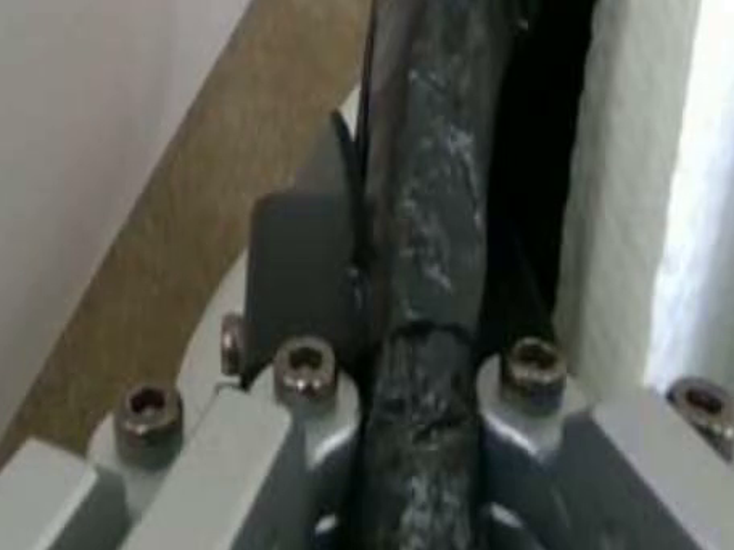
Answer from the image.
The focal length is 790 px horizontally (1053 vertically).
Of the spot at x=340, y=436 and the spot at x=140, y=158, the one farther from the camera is the spot at x=140, y=158.
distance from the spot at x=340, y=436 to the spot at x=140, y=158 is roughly 43.0 centimetres
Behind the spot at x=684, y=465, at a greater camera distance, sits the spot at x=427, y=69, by 2.6 centimetres.
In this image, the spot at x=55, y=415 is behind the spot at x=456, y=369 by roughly 36.5 centimetres.
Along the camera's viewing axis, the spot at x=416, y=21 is 11.0 centimetres out.
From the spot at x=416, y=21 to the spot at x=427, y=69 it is 0.6 centimetres.
